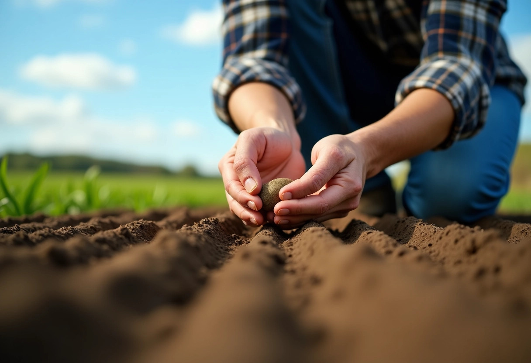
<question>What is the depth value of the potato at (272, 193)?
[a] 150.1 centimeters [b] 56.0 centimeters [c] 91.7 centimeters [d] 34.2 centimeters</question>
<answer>b</answer>
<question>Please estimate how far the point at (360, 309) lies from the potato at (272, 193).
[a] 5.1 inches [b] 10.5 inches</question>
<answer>b</answer>
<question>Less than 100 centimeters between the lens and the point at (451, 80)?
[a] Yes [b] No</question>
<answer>a</answer>
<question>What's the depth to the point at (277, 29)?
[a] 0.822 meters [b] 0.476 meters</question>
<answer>a</answer>
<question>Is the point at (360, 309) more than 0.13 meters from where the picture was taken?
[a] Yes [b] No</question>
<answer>a</answer>
